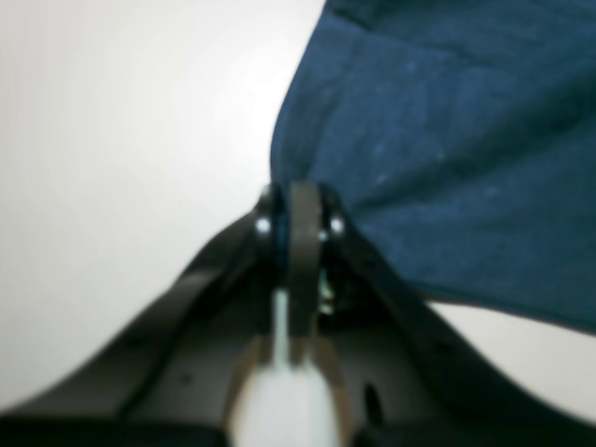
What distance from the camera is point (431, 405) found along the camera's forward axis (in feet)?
0.182

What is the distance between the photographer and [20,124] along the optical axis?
0.146m

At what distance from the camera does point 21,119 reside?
0.146 metres

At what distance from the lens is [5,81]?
0.147 meters

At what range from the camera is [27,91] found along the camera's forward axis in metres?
0.147

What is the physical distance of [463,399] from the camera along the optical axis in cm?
5.3
